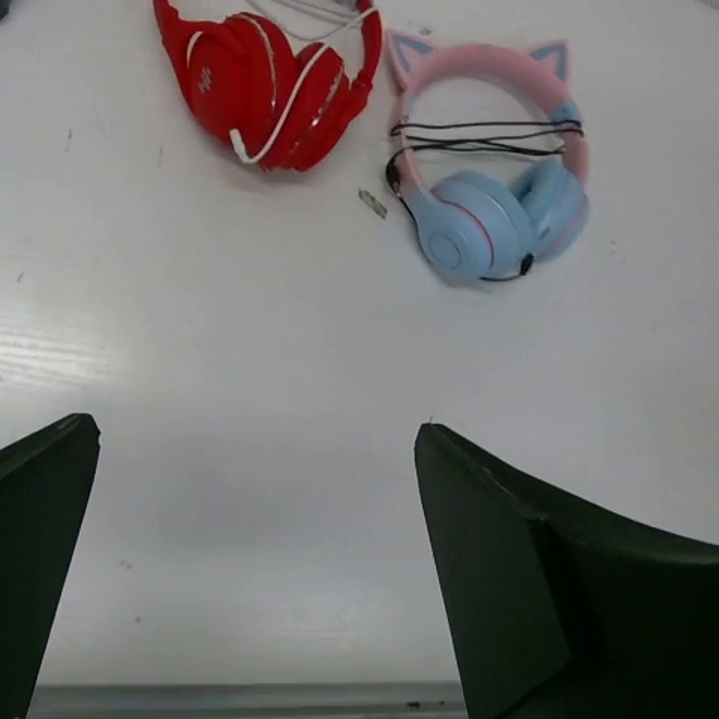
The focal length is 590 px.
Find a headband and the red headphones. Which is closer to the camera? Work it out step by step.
Headband: pixel (535, 74), depth ≈ 50.5 cm
Red headphones: pixel (238, 71), depth ≈ 37.8 cm
Compare the depths: 37.8 < 50.5
Closer: red headphones
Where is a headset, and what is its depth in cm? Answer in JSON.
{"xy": [484, 228], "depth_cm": 43.0}
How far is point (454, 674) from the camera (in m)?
0.49
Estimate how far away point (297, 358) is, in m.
0.46
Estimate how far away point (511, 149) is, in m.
0.52
